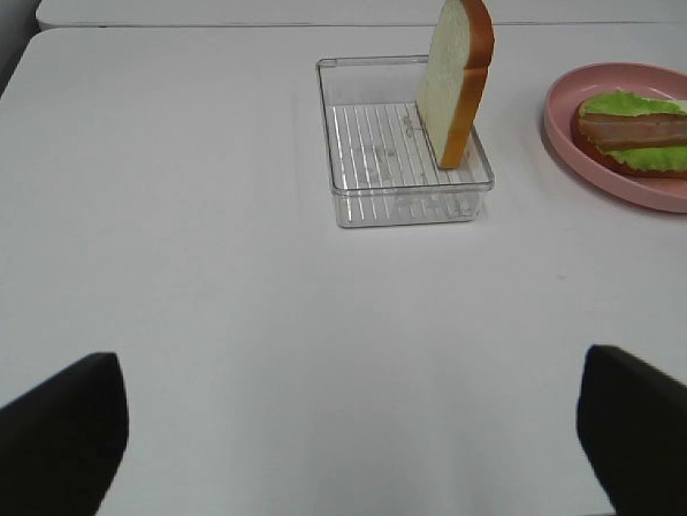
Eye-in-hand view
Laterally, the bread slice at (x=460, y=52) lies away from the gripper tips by four inches to the right.
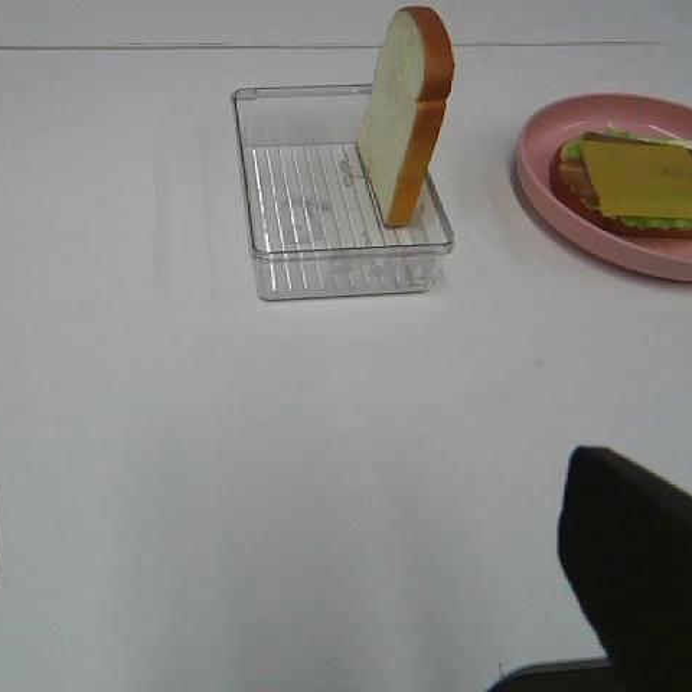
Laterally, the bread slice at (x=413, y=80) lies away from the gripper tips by four inches to the right.
